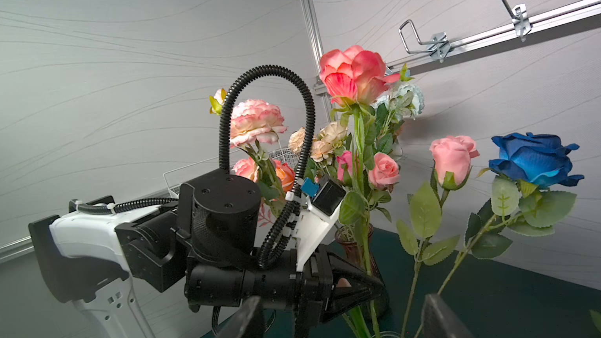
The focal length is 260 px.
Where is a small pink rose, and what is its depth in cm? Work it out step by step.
Pixel: (453, 154)
Edges: (450, 136), (463, 184)
Size in the image = sqrt((463 - 450)^2 + (184 - 136)^2) = 50 px
True size ≈ 5.6 cm
Distance = focal length * true size / size in the image = 260 * 5.6 / 50 = 29.1 cm
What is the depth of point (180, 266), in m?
0.273
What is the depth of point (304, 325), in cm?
25.8
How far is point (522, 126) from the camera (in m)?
0.619
